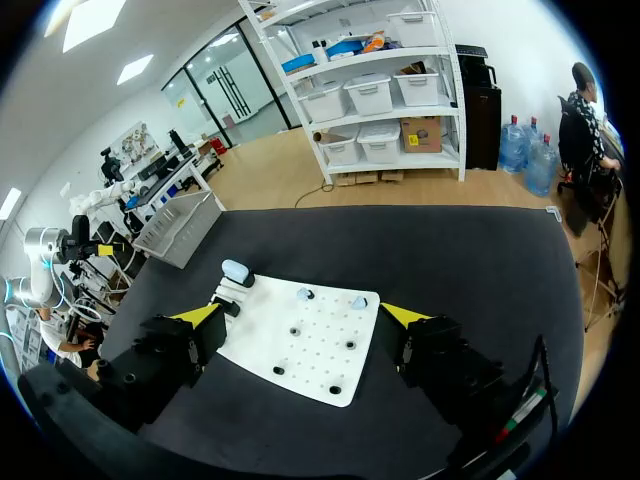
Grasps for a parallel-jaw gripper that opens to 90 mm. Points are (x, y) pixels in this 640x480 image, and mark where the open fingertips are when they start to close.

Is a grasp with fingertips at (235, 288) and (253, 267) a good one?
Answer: Yes

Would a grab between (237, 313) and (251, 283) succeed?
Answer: No

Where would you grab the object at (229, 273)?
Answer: [[235, 289], [248, 266]]

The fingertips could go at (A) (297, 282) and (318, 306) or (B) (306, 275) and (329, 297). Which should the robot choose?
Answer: A

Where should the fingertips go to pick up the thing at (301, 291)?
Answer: [[301, 303], [310, 284]]

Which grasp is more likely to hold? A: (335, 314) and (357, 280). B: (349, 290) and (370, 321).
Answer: B

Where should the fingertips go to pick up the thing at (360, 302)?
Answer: [[357, 315], [361, 293]]

